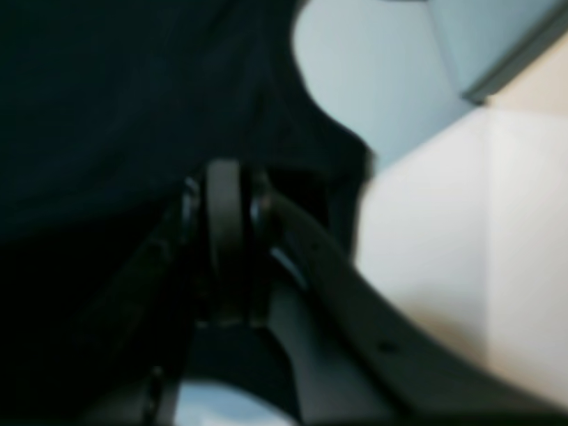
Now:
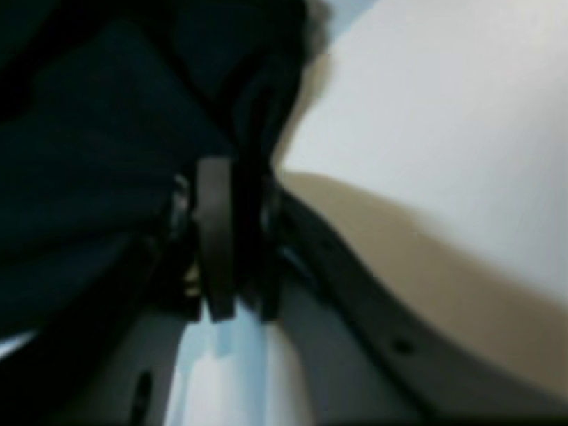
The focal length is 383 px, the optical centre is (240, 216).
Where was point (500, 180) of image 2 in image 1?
[453, 248]
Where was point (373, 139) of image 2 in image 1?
[401, 220]
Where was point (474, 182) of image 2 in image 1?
[442, 247]
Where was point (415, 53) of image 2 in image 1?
[420, 187]
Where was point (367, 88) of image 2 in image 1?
[400, 197]
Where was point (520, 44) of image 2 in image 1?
[463, 192]
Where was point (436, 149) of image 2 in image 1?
[427, 230]
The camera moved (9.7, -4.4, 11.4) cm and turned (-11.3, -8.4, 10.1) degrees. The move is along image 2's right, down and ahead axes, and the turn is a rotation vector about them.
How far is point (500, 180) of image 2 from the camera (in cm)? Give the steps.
Same point in image 1: (453, 248)
Lens distortion: small
Without the rotation = (453, 248) rotated by (11.3, 8.4, -10.1) degrees = (533, 124)
Shift in y = 124 - 180 = -56 px
Pixels from centre = 124 - 216 = -92 px
Depth = (focal length · move down - pixels from centre · move ahead) / shift = (383 · (-4.4) - (-92) · 11.4) / (-56) = (-1685.2 - (-1048.8)) / (-56) = -636.4 / (-56) = 11.4 cm
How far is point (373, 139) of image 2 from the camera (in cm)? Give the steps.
Same point in image 1: (401, 220)
Lens distortion: small
Without the rotation = (401, 220) rotated by (11.3, 8.4, -10.1) degrees = (468, 104)
Shift in x = 468 - 373 = 95 px
Pixels from centre = 468 - 240 = 228 px
Depth = (focal length · move right - pixels from centre · move ahead) / shift = (383 · 9.7 - 228 · 11.4) / 95 = (3715.1 - 2599.2) / 95 = 1115.9 / 95 = 11.7 cm
